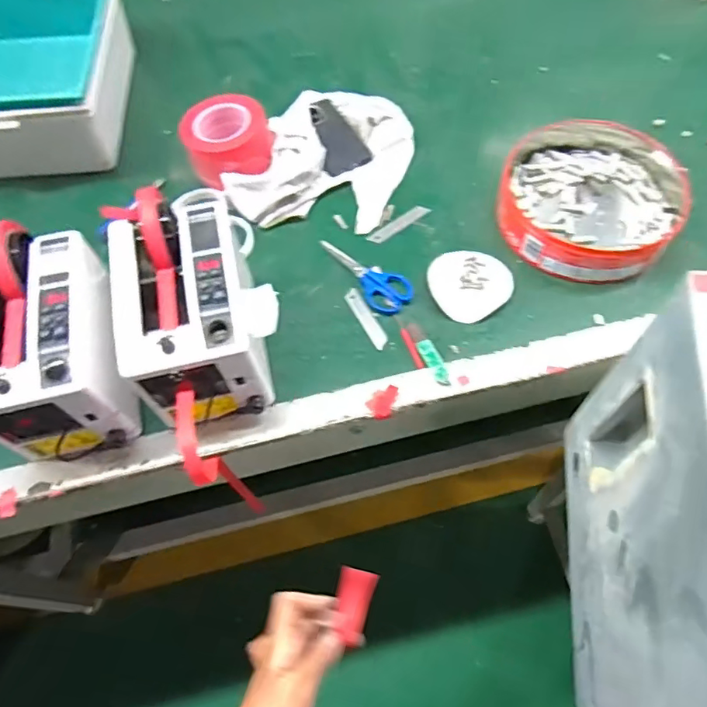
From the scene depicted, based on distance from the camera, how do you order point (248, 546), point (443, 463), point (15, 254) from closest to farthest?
point (15, 254), point (443, 463), point (248, 546)

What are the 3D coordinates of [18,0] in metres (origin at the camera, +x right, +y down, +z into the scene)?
(-0.538, -0.565, 0.961)

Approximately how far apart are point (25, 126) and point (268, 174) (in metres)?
0.337

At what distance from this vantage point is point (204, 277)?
60.8cm

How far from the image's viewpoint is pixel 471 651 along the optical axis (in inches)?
44.70

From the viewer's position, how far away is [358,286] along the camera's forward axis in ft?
2.478

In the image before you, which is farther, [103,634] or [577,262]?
[103,634]

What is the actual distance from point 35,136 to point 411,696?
1234 mm

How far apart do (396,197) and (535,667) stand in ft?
3.282

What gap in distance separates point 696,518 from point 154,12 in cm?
120.6

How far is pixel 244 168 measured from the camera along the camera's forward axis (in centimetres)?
82.8

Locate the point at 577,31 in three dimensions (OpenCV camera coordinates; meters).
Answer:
(0.408, -0.572, 1.006)

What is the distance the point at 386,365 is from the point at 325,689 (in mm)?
811

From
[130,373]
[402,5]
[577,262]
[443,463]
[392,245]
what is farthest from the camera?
[443,463]

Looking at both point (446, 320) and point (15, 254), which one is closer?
point (15, 254)

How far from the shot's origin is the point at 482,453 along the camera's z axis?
120.3 centimetres

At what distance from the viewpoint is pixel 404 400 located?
66.2cm

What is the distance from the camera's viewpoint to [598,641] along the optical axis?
1.508 feet

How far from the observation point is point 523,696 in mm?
1071

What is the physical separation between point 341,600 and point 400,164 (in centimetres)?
63.8

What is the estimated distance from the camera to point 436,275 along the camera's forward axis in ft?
2.453

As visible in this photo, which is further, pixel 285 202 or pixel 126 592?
pixel 126 592

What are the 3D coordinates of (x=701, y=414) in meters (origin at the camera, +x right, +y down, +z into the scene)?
(0.222, 0.039, 0.330)
